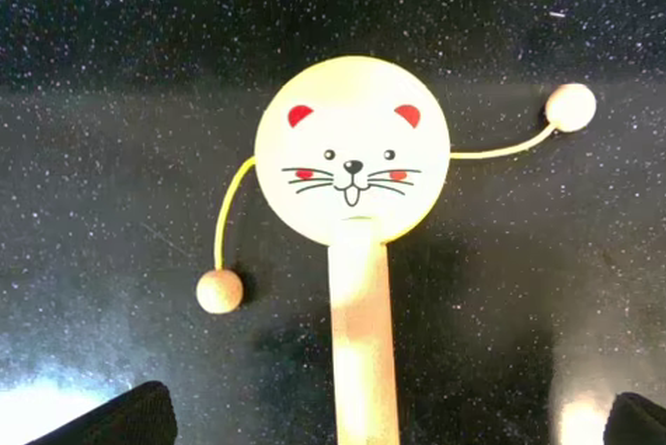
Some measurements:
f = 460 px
Input: Is the closest approach of the TCP's axis to the wooden handle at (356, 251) within 2in?
Output: yes
Input: Right or left: which way to slide the gripper toward the rattle?
Output: left
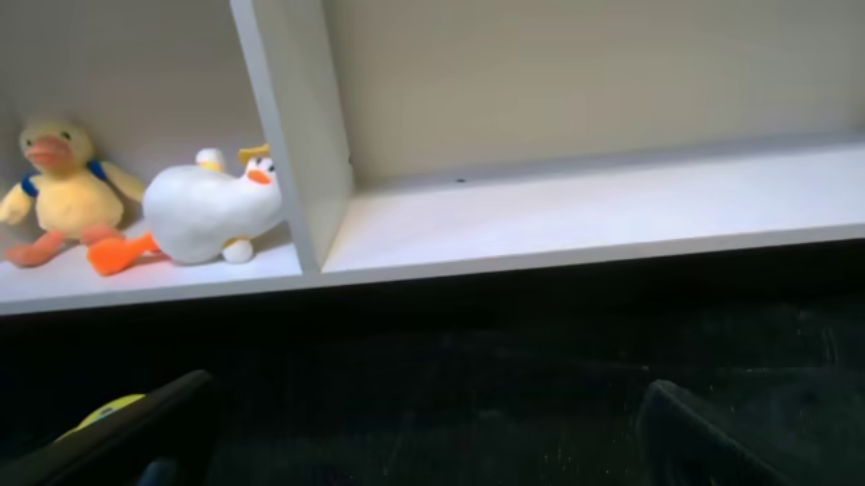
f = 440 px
Input: Right or left: which way to slide the gripper toward the divider at (280, 24)?
Output: left
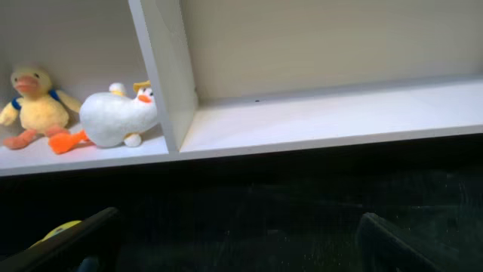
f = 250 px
Input: Right or left: which way to slide the gripper toward the white duck plush at (118, 117)?
Output: left
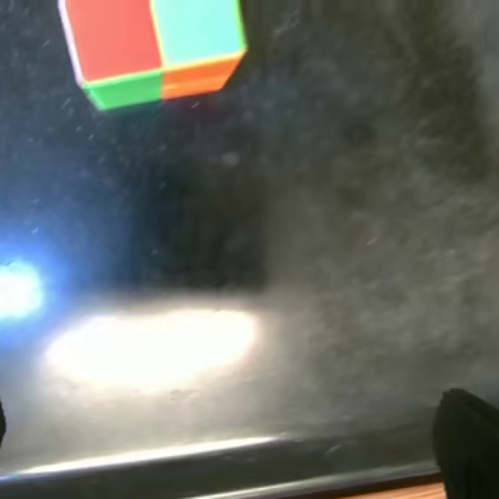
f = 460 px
Input: Right or left: which way to slide the gripper toward the small multicoloured plastic cube?
Output: left
